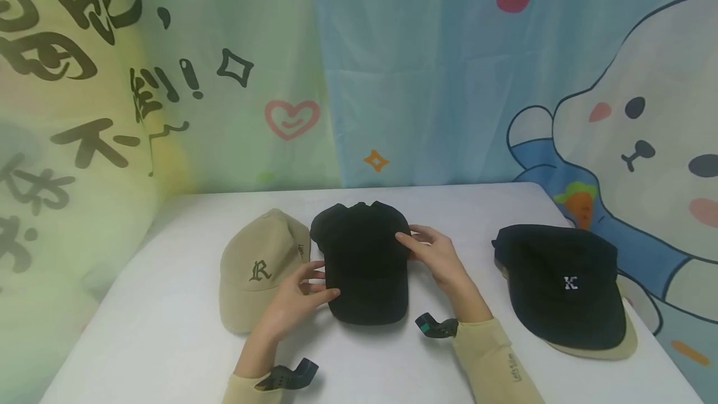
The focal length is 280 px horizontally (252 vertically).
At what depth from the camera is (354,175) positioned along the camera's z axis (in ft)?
2.36

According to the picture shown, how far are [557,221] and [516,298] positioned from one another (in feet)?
0.82

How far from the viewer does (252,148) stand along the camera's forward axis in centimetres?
67.0

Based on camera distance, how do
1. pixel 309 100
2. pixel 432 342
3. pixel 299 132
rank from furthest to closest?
pixel 299 132 → pixel 309 100 → pixel 432 342

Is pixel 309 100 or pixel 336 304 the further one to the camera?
pixel 309 100

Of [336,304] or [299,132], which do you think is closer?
[336,304]

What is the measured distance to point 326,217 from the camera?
1.774 feet

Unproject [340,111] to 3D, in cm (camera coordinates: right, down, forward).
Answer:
(-1.9, -20.9, 57.2)

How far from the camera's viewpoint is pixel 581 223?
2.148 ft

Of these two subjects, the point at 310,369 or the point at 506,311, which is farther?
the point at 506,311

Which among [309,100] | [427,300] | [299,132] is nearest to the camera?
[427,300]

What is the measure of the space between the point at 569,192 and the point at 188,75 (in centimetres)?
86.7

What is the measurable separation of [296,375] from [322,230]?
0.815 feet

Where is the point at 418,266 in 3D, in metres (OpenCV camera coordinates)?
(0.139, 0.143, 0.558)

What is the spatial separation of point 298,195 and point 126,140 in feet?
1.28

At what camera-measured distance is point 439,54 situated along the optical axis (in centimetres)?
47.7

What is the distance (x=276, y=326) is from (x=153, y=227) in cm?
46.7

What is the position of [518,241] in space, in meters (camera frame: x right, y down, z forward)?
(0.332, 0.086, 0.545)

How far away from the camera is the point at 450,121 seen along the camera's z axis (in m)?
0.60

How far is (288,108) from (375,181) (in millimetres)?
295

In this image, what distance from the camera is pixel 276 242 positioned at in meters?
0.53

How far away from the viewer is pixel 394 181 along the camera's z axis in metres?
0.72

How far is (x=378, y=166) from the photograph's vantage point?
0.69 meters
